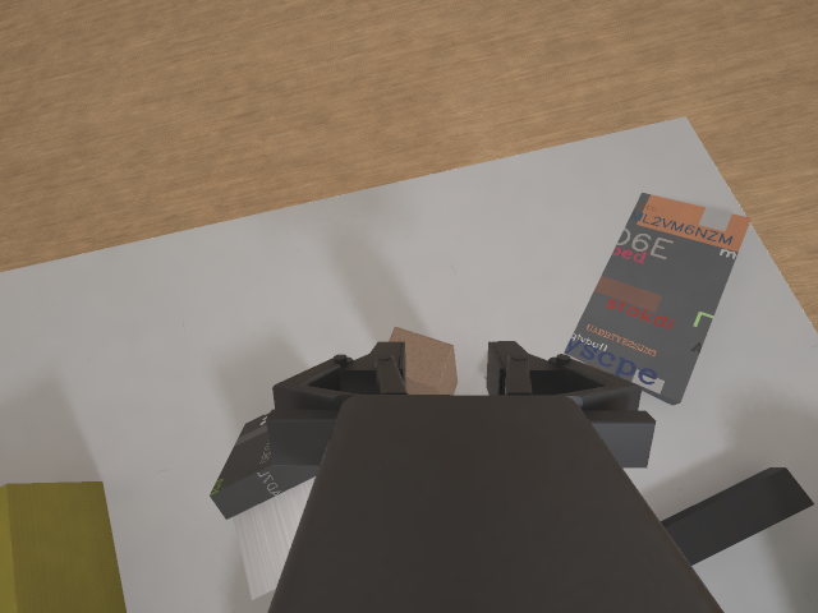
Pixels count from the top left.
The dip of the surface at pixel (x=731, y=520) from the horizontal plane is 0 deg.
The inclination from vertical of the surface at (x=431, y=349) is 90 deg.
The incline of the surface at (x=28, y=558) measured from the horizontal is 90 deg.
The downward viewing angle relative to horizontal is 66 deg.
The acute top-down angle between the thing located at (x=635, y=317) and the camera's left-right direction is 59 deg.
